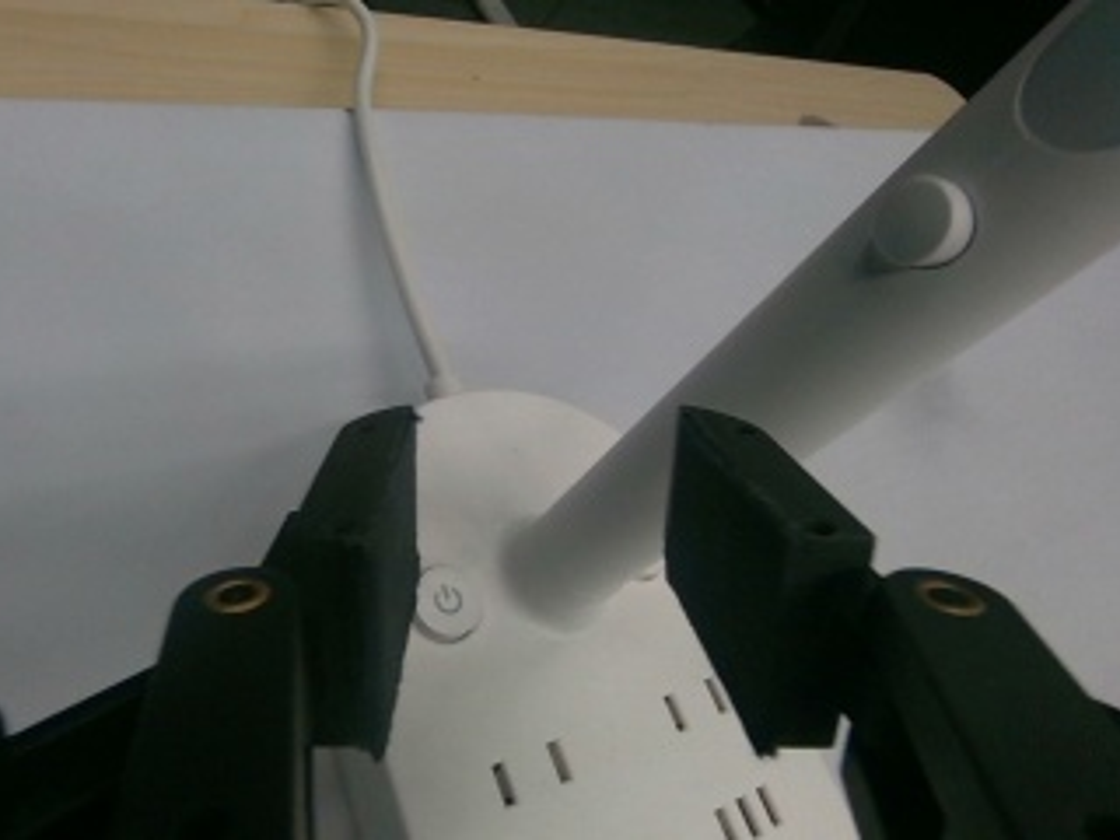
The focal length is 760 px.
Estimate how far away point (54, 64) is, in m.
0.27
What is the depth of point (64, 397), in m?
0.18
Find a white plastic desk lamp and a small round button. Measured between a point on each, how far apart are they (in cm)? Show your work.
White plastic desk lamp: at (565, 729), depth: about 15.5 cm
Small round button: at (446, 610), depth: about 15.6 cm
Gap in the image plane: about 3.4 cm
Depth gap = 15.6 - 15.5 = 0.1 cm
Straight-line distance = sqrt(gap in the image plane^2 + depth gap^2) = sqrt(3.4^2 + 0.1^2) = 3.4 cm
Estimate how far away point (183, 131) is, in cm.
24.7
